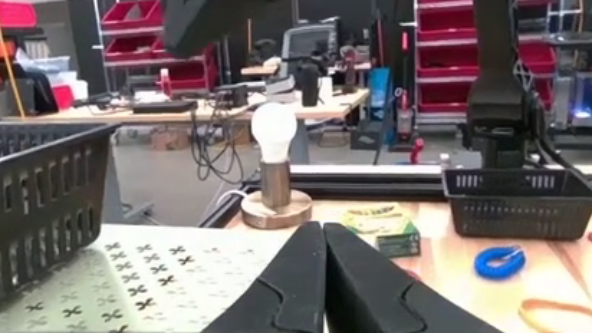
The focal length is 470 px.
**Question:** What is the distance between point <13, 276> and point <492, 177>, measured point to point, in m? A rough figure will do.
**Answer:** approx. 0.57 meters

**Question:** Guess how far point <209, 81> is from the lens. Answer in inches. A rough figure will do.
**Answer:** approx. 184 inches

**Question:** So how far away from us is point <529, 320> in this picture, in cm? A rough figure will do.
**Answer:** approx. 38 centimeters

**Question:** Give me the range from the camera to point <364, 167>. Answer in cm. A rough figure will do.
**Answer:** approx. 79 centimeters

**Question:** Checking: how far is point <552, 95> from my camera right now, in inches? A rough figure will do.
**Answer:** approx. 140 inches

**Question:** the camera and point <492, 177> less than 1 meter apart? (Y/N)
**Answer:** Y

